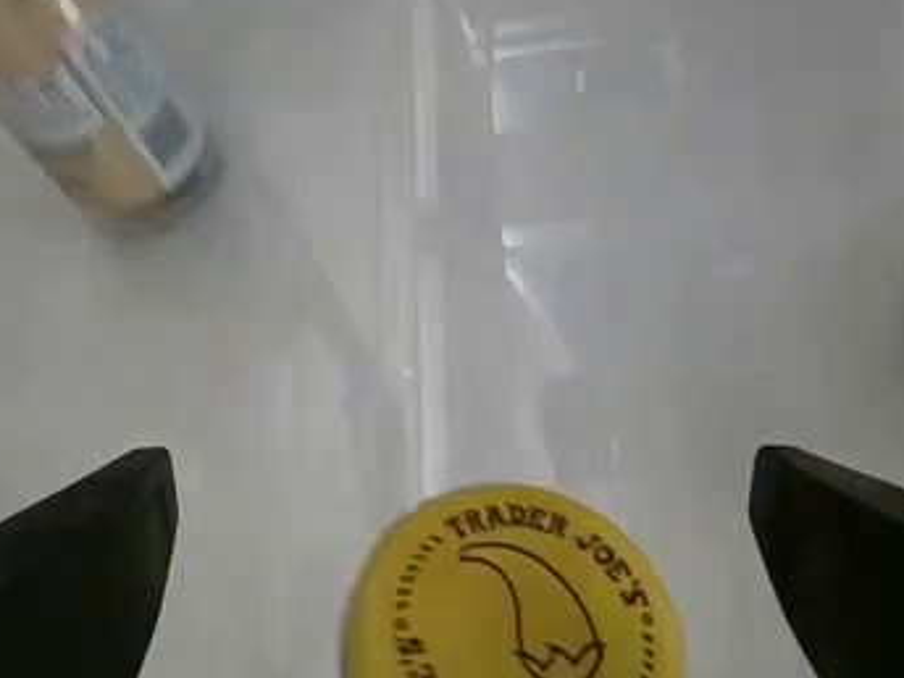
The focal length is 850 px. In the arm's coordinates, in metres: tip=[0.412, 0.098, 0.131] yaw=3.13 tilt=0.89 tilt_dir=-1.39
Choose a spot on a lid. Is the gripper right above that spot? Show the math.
Lid: at (513, 647)
Going straight down, the gripper lands at: (500, 533)
Offset right in the image ≈ 0.001 m
Offset up in the image ≈ -0.017 m
Image right, in the arm's axes = (cos(yaw), sin(yaw)) = (cos(3.13), sin(3.13)) = (-1.000, 0.012)
Image up, in the arm's axes = (-sin(yaw), cos(yaw)) = (-0.012, -1.000)
Move = offset right × image right + offset up × image up = 0.001 × (-1.000, 0.012) + (-0.017) × (-0.012, -1.000) = (-0.001, 0.017) m
New position = tip + move = (0.412, 0.098) + (-0.001, 0.017) = (0.411, 0.115) m
Length of the move = √((-0.001)² + 0.017²) = 0.017 m
Lined up (within 0.02 m)? 0.017 < 0.02, so yes
